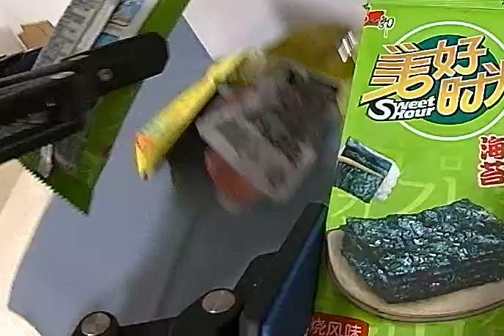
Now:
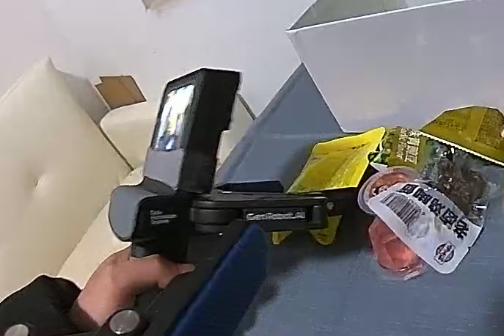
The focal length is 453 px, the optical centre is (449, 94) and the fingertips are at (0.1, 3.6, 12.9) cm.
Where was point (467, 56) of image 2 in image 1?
out of view
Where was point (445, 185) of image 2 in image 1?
[281, 107]
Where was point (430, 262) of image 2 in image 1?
[264, 189]
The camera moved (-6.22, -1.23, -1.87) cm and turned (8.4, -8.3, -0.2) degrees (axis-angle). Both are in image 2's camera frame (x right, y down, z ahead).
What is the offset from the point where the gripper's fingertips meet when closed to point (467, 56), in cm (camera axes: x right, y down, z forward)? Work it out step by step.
Same point in image 1: out of view, so can't triangulate
Depth ~ 32.8 cm
Right of the camera = (x - centre x) * depth / focal length = (467 - 449) * 32.8 / 453 = 1.3 cm
Down from the camera = (y - centre y) * depth / focal length = (56 - 94) * 32.8 / 453 = -2.8 cm
From the fingertips = (right, down, depth) - fingertips = (1.3, -2.8, 32.8) - (0.1, 3.6, 12.9) = (1.2, -6.4, 19.9) cm
Is that point where the fingertips would close? no
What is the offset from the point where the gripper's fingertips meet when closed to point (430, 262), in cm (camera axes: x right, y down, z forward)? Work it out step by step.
Same point in image 1: (264, 189)
Lens distortion: too large to triangulate
Depth ~ 27.3 cm
Right of the camera ~ -1.2 cm
Down from the camera ~ 10.6 cm
From the fingertips = (right, down, depth) - fingertips = (-1.2, 10.6, 27.3) - (0.1, 3.6, 12.9) = (-1.3, 7.0, 14.4) cm
Is that point where the fingertips would close? no
